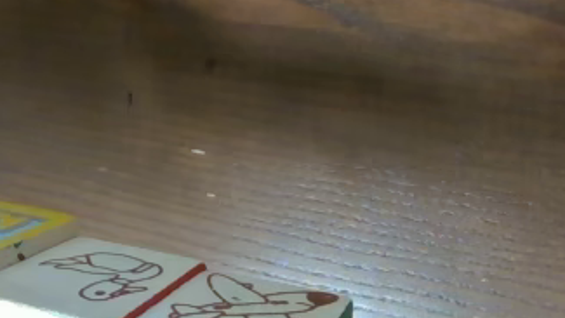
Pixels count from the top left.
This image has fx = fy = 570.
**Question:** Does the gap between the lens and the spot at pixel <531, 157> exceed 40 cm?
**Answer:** No

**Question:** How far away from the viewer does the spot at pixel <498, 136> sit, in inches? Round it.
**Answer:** Estimated at 7 in.

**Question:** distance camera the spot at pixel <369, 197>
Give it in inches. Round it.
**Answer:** 8 in or so.

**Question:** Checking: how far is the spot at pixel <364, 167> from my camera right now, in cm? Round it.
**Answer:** The camera is 20 cm from the spot at pixel <364, 167>.

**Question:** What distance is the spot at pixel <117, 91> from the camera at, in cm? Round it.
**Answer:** Roughly 24 cm.

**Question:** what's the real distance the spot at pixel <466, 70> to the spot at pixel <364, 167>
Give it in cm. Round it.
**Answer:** Estimated: 5 cm.

